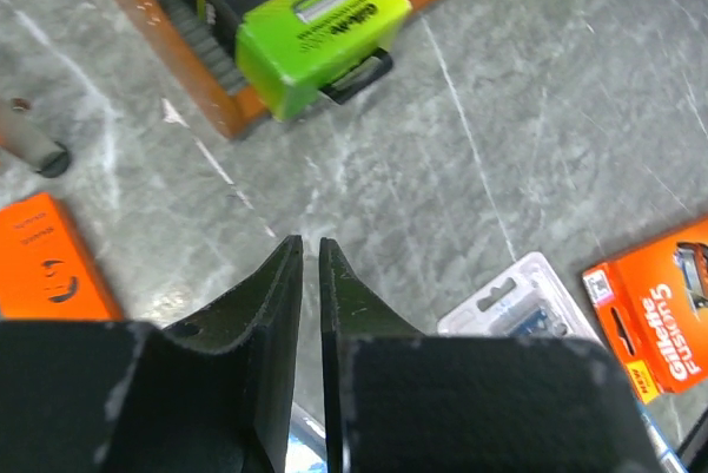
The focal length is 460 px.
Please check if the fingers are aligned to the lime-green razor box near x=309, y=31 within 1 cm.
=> nope
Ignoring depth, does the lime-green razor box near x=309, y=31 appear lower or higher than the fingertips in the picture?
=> higher
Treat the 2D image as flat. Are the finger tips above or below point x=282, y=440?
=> above
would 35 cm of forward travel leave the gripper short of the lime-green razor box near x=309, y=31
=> nope
